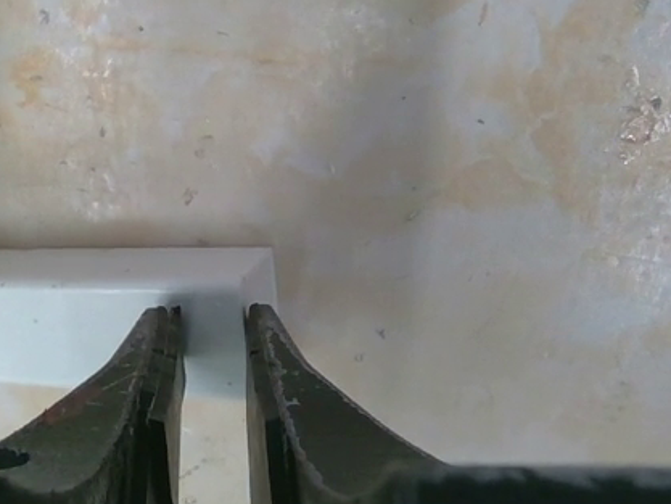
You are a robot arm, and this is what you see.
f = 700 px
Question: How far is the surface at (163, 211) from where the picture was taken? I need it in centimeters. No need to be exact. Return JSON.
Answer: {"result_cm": 17}

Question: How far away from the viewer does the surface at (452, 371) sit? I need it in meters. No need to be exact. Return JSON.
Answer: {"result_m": 0.17}

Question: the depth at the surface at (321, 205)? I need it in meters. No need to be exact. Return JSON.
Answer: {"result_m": 0.16}

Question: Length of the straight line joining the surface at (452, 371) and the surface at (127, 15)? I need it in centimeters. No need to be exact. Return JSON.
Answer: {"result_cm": 11}

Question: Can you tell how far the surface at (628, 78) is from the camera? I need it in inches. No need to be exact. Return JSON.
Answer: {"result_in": 5}

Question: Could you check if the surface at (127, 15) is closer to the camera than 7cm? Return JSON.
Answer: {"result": false}

